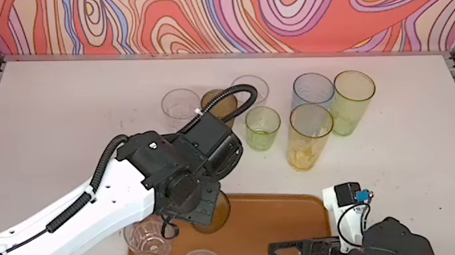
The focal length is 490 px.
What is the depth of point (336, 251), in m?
0.642
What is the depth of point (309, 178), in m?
1.015
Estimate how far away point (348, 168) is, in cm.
102.8
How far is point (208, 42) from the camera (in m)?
1.245
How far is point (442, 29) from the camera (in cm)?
122.7
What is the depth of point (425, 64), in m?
1.249
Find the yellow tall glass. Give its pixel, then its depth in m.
(308, 135), 0.909 m
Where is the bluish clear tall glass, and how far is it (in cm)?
(310, 87), 101.7 cm
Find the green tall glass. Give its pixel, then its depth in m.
(354, 90), 0.988 m
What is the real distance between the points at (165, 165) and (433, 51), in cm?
100.3
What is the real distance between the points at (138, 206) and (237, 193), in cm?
50.2
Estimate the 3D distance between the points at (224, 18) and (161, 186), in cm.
73.5
